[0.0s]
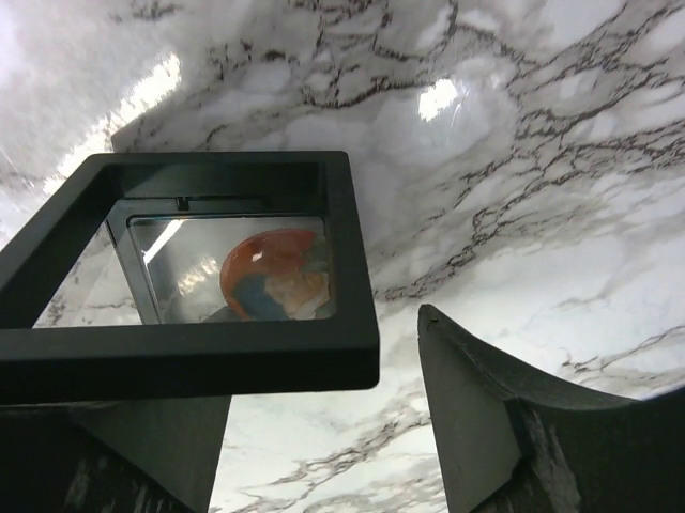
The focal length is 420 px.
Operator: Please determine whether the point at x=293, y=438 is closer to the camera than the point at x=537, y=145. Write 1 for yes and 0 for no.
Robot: 0
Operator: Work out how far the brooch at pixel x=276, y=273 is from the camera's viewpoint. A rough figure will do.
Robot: Looks like 0.13 m.
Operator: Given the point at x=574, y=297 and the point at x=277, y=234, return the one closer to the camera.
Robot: It's the point at x=277, y=234.
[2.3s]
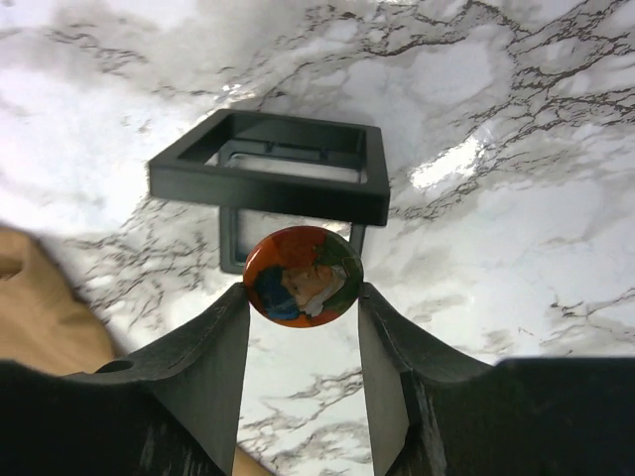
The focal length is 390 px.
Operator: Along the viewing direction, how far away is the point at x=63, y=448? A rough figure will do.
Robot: About 0.05 m from the camera.
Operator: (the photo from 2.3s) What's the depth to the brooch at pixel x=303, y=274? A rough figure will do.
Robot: That's 0.14 m.
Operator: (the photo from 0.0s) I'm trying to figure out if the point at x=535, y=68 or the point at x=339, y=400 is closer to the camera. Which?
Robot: The point at x=535, y=68, it seems.
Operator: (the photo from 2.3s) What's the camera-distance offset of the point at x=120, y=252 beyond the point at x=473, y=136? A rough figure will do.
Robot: 0.04 m behind.
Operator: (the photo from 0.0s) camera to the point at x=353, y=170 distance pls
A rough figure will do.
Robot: 0.13 m.
